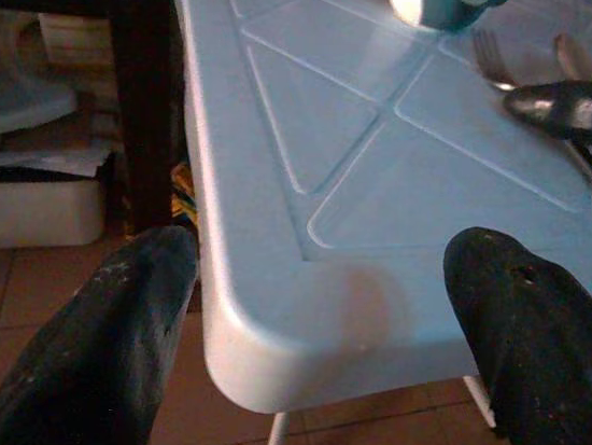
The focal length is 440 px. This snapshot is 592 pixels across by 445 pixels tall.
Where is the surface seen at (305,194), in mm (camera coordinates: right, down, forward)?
(3, -10, 154)

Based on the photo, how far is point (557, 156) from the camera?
20.8cm

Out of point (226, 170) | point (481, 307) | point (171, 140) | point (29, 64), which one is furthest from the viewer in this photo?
point (29, 64)

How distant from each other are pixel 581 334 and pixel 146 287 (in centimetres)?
6.8

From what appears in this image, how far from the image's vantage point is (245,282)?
4.82 inches

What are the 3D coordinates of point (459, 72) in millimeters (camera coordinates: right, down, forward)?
(96, -88, 256)

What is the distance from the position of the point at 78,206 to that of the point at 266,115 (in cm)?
82.5

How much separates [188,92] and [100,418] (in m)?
0.165

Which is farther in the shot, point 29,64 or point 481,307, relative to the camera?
point 29,64

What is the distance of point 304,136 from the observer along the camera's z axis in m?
0.178

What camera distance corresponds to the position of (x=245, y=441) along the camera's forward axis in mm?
750

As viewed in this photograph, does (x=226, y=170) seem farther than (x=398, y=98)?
No

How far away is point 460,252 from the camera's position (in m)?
0.094

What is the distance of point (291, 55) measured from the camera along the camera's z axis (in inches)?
8.83

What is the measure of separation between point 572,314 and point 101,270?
0.075m

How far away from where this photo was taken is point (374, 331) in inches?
4.65

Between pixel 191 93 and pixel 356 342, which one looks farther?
pixel 191 93

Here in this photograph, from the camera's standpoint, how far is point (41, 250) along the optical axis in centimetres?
91.4

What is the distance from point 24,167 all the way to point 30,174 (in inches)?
0.63

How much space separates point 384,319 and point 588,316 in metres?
0.061

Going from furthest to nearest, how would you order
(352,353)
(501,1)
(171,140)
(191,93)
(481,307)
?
(171,140) → (501,1) → (191,93) → (352,353) → (481,307)

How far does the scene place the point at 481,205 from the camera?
16.7 cm

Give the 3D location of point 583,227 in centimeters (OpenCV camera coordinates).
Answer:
(11.2, 0.2, 16.9)
